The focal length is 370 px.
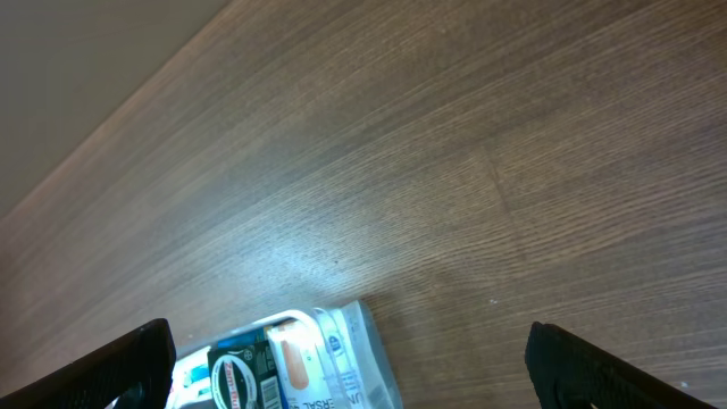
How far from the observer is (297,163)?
1.210 feet

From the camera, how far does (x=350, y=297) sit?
0.337 meters

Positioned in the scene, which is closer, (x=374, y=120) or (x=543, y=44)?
(x=543, y=44)

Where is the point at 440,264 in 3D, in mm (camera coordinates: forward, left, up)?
(301, -65, -50)

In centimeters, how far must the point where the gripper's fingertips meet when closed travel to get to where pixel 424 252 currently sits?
21.9

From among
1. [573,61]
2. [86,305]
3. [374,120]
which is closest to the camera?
[573,61]

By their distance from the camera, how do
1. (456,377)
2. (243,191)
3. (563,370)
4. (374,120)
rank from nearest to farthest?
(563,370)
(456,377)
(374,120)
(243,191)

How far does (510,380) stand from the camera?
0.274 m

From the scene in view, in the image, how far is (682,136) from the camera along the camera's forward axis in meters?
0.234

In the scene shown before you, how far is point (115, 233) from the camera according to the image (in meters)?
0.506

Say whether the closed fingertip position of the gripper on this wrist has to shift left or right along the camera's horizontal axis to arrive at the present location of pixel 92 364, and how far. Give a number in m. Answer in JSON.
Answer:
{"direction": "left", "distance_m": 0.049}

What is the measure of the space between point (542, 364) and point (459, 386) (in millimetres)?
231

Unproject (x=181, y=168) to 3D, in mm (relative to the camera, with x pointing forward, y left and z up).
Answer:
(448, 218, 42)

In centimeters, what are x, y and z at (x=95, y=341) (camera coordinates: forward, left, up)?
(51.9, 37.6, -19.7)

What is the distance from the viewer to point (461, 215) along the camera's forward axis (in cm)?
29.5

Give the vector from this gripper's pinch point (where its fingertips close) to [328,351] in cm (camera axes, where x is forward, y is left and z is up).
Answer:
(19.5, 2.4, -8.2)

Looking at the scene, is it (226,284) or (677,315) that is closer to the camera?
(677,315)

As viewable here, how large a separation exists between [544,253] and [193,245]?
370 millimetres

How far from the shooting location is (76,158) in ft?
1.824

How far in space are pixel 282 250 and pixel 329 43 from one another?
0.209 m

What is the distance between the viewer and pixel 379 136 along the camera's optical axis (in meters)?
0.329

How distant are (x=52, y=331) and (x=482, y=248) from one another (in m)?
0.665

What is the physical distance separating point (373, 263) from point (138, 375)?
257 millimetres

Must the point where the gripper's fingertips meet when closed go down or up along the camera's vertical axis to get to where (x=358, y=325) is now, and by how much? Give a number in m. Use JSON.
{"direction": "down", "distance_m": 0.065}

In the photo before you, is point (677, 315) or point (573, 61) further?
point (573, 61)

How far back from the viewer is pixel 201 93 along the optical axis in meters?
0.434

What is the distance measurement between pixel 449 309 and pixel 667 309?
0.463 feet
